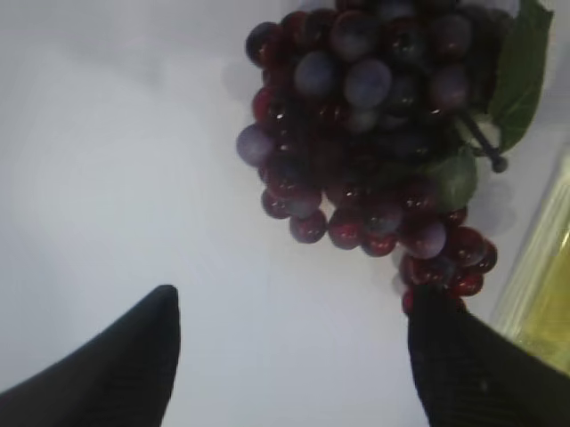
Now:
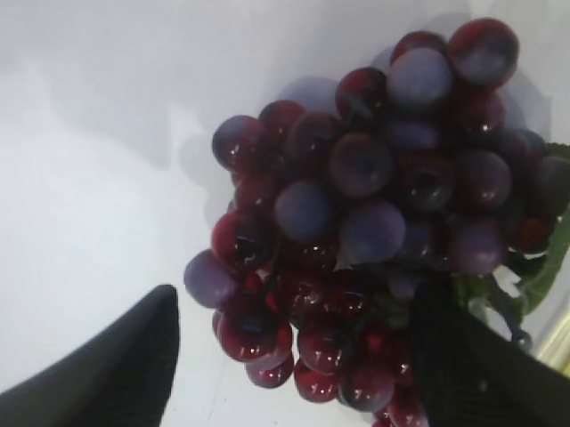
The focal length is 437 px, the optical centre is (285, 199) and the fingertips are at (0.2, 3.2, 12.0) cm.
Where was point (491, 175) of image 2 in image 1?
[454, 30]
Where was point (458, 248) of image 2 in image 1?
[434, 90]
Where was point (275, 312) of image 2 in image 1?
[305, 165]
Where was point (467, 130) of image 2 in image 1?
[435, 3]
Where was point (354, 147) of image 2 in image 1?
[349, 20]
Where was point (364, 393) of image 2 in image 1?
[378, 219]
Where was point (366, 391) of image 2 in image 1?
[379, 218]
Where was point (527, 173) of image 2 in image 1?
[492, 35]
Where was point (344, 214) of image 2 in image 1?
[346, 74]
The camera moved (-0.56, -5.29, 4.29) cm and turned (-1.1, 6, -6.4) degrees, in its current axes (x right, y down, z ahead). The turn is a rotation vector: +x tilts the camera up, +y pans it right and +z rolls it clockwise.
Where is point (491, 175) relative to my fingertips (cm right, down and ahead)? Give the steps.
In image 1: (454, 30)
Lens distortion: small
Corrected for the turn = (454, 30) rotated by (1.1, -6, 6.4) degrees = (422, 43)
Shift in y = 43 - 175 = -132 px
Pixels from centre = 43 - 199 = -156 px
Depth = (focal length * move down - pixels from centre * move ahead) / shift = (437 * (-5.29) - (-156) * 4.29) / (-132) = (-2311.73 - (-669.24)) / (-132) = -1642.49 / (-132) = 12.4 cm
Right of the camera = (x - centre x) * depth / focal length = (491 - 285) * 12.4 / 437 = 5.8 cm
Down from the camera = (y - centre y) * depth / focal length = (175 - 199) * 12.4 / 437 = -0.7 cm
Offset = (right, down, depth) - fingertips = (5.8, -0.7, 12.4) - (0.2, 3.2, 12.0) = (5.6, -3.9, 0.4) cm
Is that point where the fingertips would close? no
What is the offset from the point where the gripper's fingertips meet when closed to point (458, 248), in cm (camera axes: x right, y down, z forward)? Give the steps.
In image 1: (434, 90)
Lens distortion: small
Corrected for the turn = (434, 90) rotated by (1.1, -6, 6.4) degrees = (396, 99)
Shift in y = 99 - 248 = -149 px
Pixels from centre = 99 - 199 = -100 px
Depth = (focal length * move down - pixels from centre * move ahead) / shift = (437 * (-5.29) - (-100) * 4.29) / (-149) = (-2311.73 - (-429)) / (-149) = -1882.73 / (-149) = 12.6 cm
Right of the camera = (x - centre x) * depth / focal length = (458 - 285) * 12.6 / 437 = 5.0 cm
Down from the camera = (y - centre y) * depth / focal length = (248 - 199) * 12.6 / 437 = 1.4 cm
Offset = (right, down, depth) - fingertips = (5.0, 1.4, 12.6) - (0.2, 3.2, 12.0) = (4.8, -1.8, 0.6) cm
Is that point where the fingertips would close? maybe
